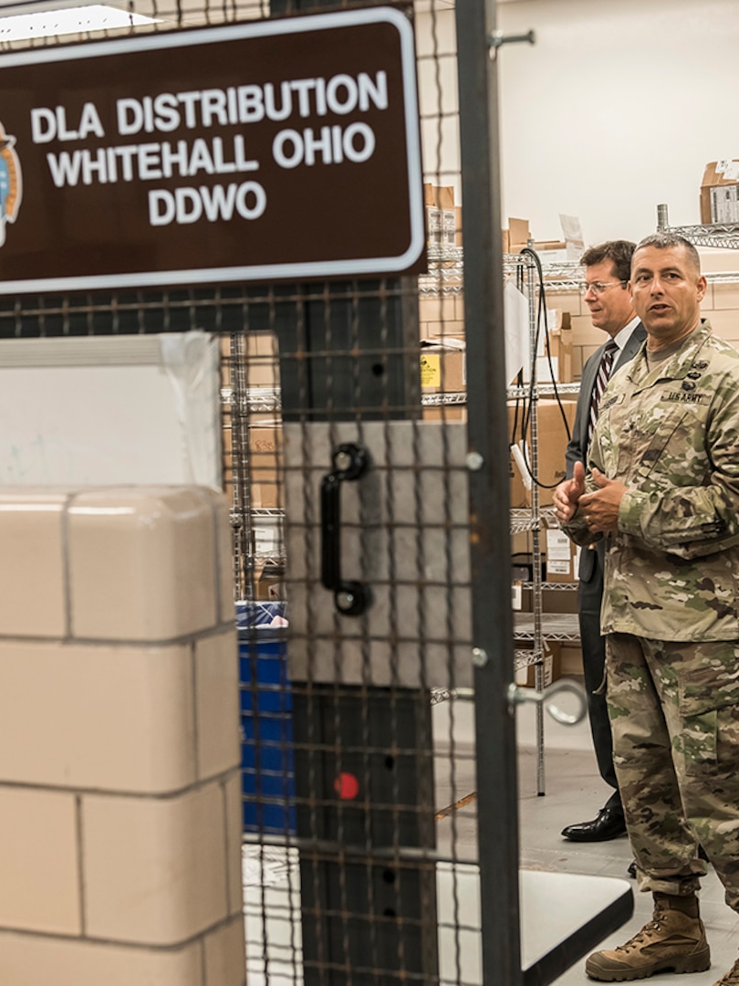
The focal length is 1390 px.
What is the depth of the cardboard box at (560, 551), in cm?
553.1
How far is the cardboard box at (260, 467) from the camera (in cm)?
123.5
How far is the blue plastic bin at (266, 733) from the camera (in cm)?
125.1
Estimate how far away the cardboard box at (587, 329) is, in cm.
696.9
